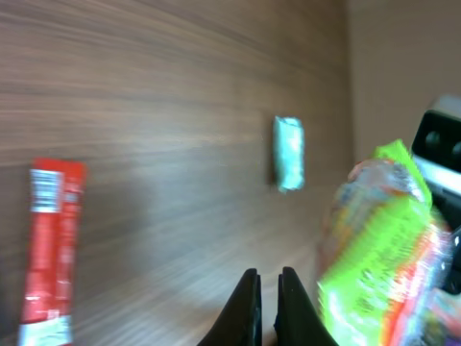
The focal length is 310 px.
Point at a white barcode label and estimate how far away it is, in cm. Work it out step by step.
Pixel: (45, 178)
Endpoints: (43, 211), (46, 170)
Size in the image = sqrt((46 - 43)**2 + (211 - 170)**2) = 41 px
Actual size ~ 3.2 cm
Distance from the camera = focal length * actual size / size in the image = 310 * 3.2 / 41 = 24.2 cm
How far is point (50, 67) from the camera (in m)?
0.248
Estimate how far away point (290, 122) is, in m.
0.539
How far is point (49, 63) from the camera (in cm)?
24.7
